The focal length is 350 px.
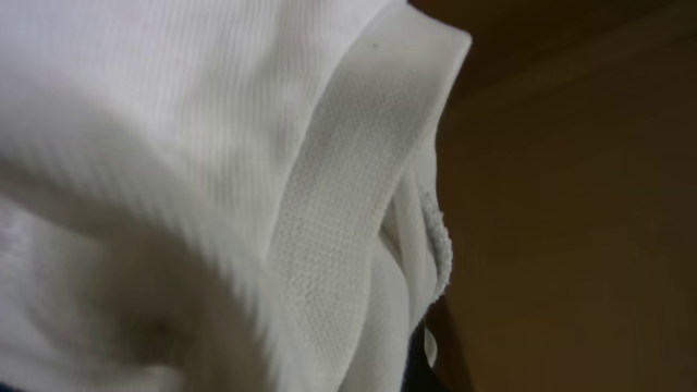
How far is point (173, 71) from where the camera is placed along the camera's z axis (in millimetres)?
87

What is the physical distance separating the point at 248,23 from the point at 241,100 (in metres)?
0.02

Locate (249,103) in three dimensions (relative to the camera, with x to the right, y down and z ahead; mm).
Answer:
(-25, -24, 92)

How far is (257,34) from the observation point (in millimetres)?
95

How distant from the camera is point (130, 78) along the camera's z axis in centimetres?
8.2

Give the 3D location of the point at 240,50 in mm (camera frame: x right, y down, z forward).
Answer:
(-28, -38, 93)

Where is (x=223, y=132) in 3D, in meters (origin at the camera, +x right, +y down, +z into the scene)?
(-0.031, -0.016, 0.090)

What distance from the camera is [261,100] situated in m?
0.09

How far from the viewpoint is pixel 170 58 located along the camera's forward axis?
3.42 inches

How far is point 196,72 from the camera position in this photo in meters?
0.09

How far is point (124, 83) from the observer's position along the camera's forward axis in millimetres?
82

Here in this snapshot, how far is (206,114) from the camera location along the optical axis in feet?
0.29

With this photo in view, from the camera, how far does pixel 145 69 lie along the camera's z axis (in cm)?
8.4
